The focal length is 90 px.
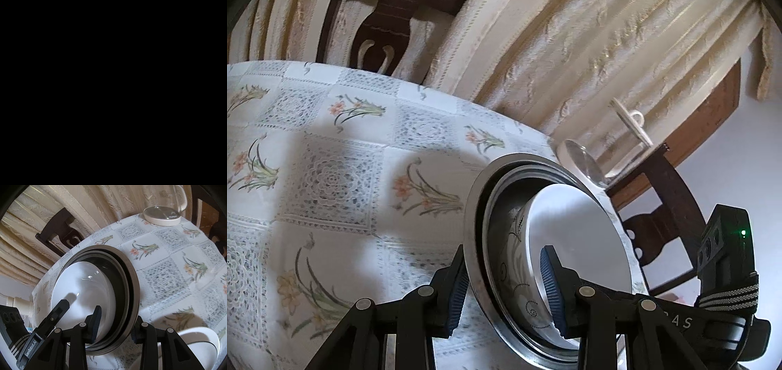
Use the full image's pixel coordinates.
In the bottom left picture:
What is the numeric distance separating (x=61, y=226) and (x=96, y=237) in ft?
1.253

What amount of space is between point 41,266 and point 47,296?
0.503 meters

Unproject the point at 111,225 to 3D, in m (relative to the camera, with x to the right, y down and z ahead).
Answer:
(-0.014, -0.244, 0.301)

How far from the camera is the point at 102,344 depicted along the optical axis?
0.089 meters

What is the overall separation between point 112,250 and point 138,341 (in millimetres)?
111

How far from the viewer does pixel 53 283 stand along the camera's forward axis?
0.347m

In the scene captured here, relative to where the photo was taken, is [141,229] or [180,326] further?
[141,229]

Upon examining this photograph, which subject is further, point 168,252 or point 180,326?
point 168,252

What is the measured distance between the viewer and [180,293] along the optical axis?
0.461ft

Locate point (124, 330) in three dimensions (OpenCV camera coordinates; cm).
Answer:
(1.1, 4.7, 8.4)

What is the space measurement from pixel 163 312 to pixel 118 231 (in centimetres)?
29.3

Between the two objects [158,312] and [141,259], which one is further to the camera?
[141,259]

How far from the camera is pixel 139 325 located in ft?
0.255

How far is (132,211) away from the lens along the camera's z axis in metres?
0.473

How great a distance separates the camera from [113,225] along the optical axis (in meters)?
0.298

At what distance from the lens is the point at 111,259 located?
4.35 inches

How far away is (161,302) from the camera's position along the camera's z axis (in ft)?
0.501

